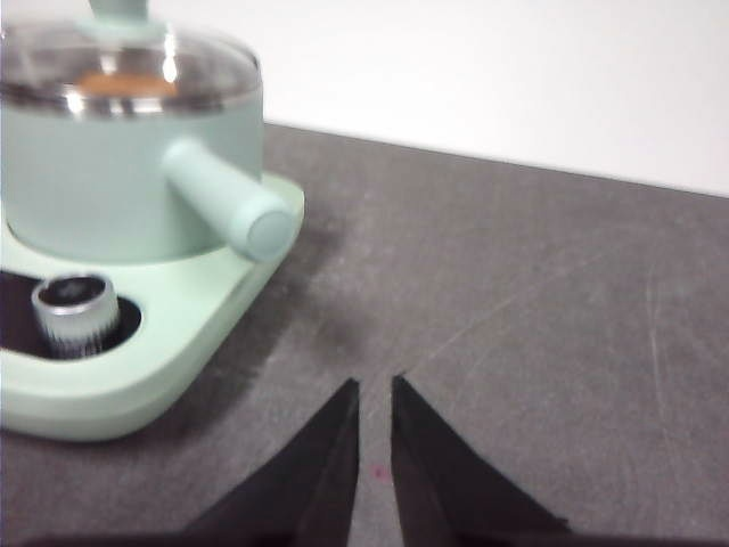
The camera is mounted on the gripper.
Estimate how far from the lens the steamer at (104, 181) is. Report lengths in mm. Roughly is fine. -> 261 millimetres
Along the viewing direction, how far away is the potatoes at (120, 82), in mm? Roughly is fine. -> 253 millimetres
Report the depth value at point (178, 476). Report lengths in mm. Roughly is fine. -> 243 millimetres
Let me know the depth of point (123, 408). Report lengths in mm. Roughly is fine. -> 218 millimetres
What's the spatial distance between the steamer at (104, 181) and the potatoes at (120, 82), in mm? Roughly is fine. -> 49 millimetres
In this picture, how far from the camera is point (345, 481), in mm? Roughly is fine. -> 99 millimetres
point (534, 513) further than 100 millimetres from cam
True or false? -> false
